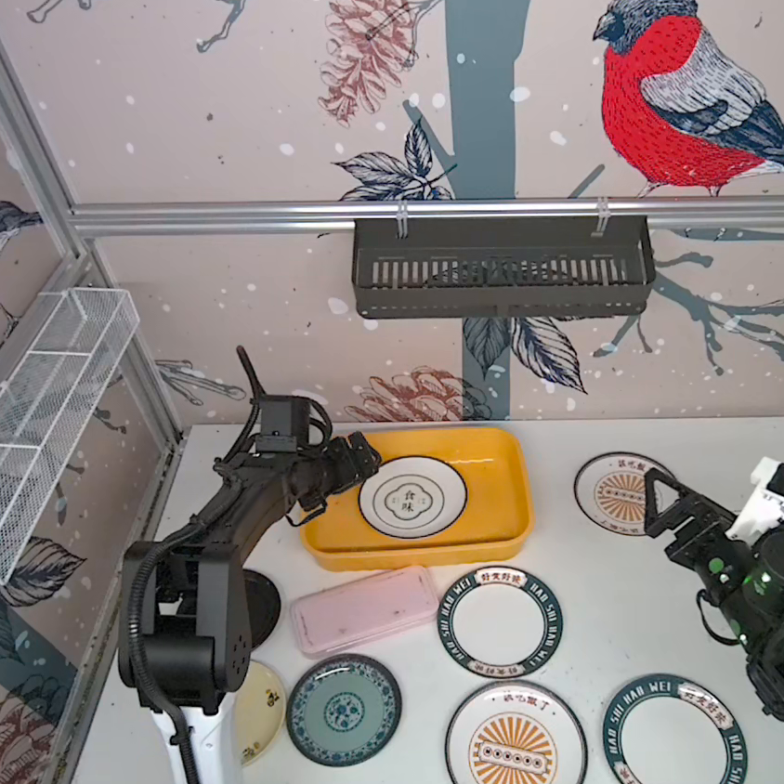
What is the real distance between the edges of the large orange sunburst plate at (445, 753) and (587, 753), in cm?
17.8
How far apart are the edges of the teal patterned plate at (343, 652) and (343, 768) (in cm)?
14.8
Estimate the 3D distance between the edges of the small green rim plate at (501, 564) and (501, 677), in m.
0.17
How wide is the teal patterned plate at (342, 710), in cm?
15.4
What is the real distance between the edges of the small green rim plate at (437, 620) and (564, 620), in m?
0.18
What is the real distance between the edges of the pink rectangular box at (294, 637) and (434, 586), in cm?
20.7
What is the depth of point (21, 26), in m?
0.78
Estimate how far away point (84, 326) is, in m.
0.94
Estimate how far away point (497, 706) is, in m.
0.89
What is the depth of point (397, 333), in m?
1.13
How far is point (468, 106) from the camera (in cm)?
86.8
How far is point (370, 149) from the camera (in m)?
0.91
